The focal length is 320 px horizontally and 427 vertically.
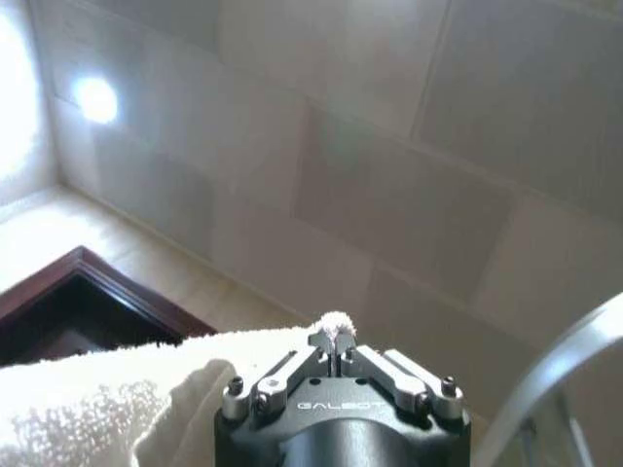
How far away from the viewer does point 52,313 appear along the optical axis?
110.7cm

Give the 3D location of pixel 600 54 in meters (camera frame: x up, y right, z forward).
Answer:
(0.280, 0.573, 0.644)

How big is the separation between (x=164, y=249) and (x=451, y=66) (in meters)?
1.17

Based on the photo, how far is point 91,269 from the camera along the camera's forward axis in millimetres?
1170

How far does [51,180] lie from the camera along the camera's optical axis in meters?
1.50

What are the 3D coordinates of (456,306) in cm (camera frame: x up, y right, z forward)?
(-14.8, 41.2, 93.5)

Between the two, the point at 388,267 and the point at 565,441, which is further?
the point at 388,267

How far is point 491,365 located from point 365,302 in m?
0.39

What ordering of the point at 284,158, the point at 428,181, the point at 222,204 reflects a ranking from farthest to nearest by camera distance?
the point at 222,204, the point at 284,158, the point at 428,181

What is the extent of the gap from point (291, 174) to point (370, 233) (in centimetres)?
28.7

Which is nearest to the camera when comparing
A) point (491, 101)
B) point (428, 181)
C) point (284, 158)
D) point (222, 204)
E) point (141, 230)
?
point (491, 101)

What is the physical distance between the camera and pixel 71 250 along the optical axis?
121.1 centimetres

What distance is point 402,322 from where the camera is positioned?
1025 millimetres

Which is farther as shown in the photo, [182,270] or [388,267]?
[182,270]

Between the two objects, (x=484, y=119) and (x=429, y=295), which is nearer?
(x=484, y=119)

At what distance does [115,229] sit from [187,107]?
589 millimetres

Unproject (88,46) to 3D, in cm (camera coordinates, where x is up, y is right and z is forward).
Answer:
(55.4, -86.8, 120.7)

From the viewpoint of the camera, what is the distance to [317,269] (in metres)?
1.10

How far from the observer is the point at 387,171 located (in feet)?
2.93

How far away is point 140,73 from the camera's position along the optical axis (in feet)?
3.77

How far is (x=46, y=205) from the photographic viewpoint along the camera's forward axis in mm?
1407

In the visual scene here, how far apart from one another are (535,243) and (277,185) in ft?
2.43

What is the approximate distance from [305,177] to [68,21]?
1.05 m
